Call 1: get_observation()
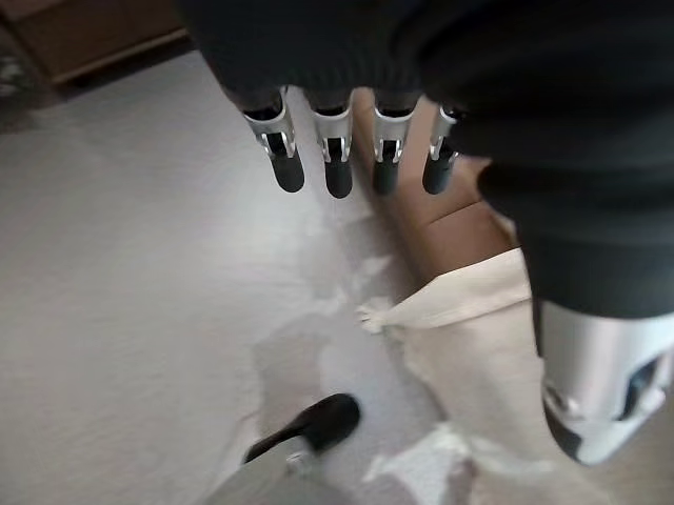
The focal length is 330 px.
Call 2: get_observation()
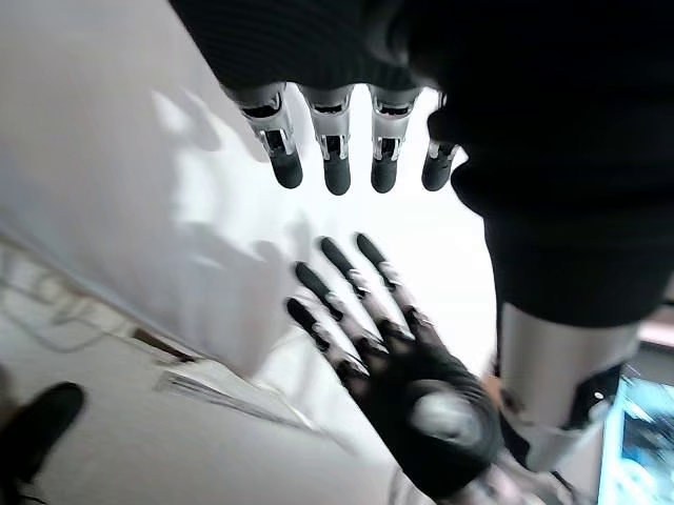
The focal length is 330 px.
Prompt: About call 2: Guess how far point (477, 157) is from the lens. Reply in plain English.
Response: The range from the camera to point (477, 157) is 6.4 cm.

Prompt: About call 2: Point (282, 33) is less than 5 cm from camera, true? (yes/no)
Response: No

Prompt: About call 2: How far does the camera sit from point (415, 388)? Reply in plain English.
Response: Point (415, 388) has a depth from the camera of 19.6 cm.

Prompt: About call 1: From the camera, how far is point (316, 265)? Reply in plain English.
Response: The distance from the camera to point (316, 265) comes out to 66.5 cm.

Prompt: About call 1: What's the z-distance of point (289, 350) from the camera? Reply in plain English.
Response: From the lens, point (289, 350) is about 61.4 cm away.

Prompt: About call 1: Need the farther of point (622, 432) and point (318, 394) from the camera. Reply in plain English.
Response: Of the pair point (622, 432) and point (318, 394), the one farther out is point (318, 394).

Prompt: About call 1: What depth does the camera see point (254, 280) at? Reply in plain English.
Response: From the lens, point (254, 280) is about 65.6 cm away.

